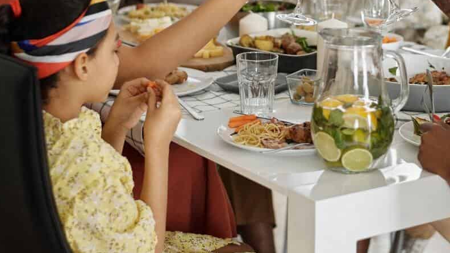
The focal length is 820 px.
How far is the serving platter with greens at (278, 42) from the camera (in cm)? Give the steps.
Edge pixels: (228, 45), (317, 49)
Actual size ≈ 23.1 cm
Apparent size = sqrt((317 - 228)^2 + (49 - 45)^2) = 89 px
Depth = focal length * actual size / apparent size = 820 * 23.1 / 89 = 212.8 cm
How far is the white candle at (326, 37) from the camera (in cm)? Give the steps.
Edge pixels: (347, 23), (317, 71)
Actual size ≈ 14.6 cm
Apparent size = sqrt((347 - 317)^2 + (71 - 23)^2) = 57 px
Depth = focal length * actual size / apparent size = 820 * 14.6 / 57 = 210.0 cm
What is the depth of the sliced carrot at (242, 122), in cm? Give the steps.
Edge pixels: (227, 126), (255, 115)
Actual size ≈ 5.7 cm
Apparent size = sqrt((255 - 227)^2 + (126 - 115)^2) = 30 px
Depth = focal length * actual size / apparent size = 820 * 5.7 / 30 = 155.8 cm
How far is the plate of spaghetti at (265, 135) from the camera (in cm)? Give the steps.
Edge pixels: (217, 131), (312, 140)
Actual size ≈ 17.2 cm
Apparent size = sqrt((312 - 217)^2 + (140 - 131)^2) = 95 px
Depth = focal length * actual size / apparent size = 820 * 17.2 / 95 = 148.5 cm
